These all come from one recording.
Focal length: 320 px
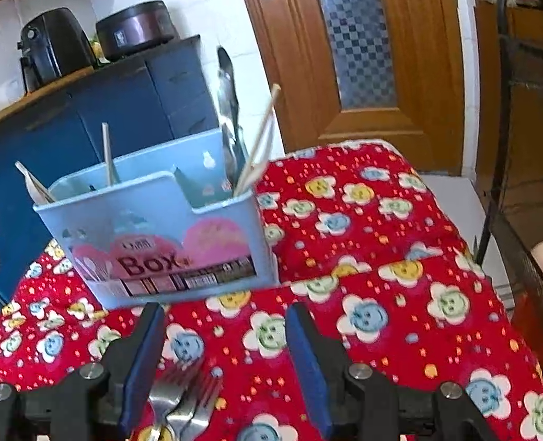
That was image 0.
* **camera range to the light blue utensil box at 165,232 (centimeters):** 23.5
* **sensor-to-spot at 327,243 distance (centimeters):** 32.9
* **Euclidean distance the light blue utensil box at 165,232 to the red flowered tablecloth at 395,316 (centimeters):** 18.8
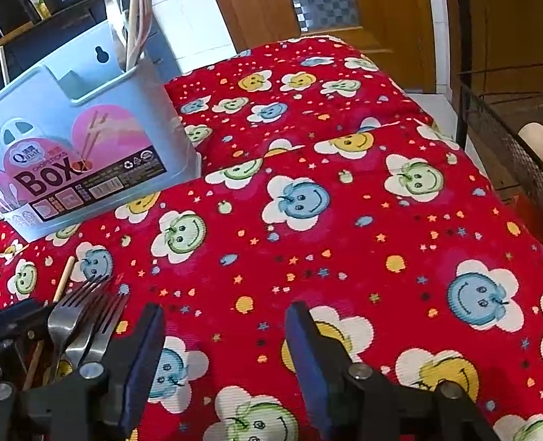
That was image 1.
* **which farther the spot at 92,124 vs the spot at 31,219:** spot at 31,219
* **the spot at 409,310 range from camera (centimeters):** 12.4
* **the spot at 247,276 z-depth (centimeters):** 16.2
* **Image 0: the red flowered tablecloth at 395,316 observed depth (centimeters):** 22.7
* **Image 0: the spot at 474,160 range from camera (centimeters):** 126.8
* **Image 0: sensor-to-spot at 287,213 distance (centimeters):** 38.4
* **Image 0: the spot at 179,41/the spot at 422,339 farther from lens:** spot at 179,41
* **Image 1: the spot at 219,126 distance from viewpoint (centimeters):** 29.8
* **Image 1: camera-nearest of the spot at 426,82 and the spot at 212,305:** spot at 212,305
